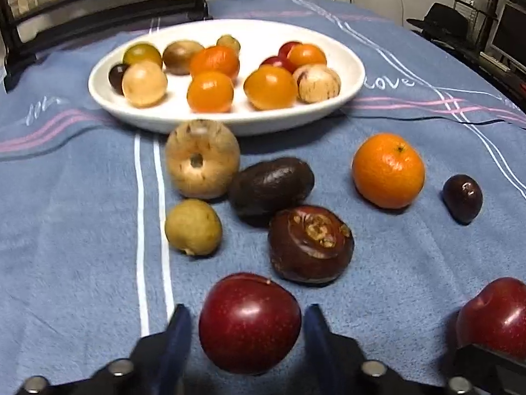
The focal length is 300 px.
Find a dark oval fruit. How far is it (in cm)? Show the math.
Position in the image: (271, 190)
Opposite edges: (230, 202), (312, 170)
Size in pixels = √((312 - 230)² + (202 - 170)²) = 88 px
Physical size ≈ 4.3 cm
Depth = focal length × physical size / size in pixels = 300 × 4.3 / 88 = 14.7 cm
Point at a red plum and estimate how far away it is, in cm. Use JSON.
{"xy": [248, 322], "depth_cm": 9.6}
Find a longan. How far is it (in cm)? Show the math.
Position in the image: (193, 227)
Opposite edges: (164, 228), (222, 228)
Size in pixels = 222 - 164 = 58 px
Physical size ≈ 2.8 cm
Depth = focal length × physical size / size in pixels = 300 × 2.8 / 58 = 14.5 cm
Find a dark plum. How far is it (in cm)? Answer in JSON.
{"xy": [462, 198], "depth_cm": 15.5}
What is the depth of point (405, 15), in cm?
96.6
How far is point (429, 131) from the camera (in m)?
0.222
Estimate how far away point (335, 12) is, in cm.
44.4
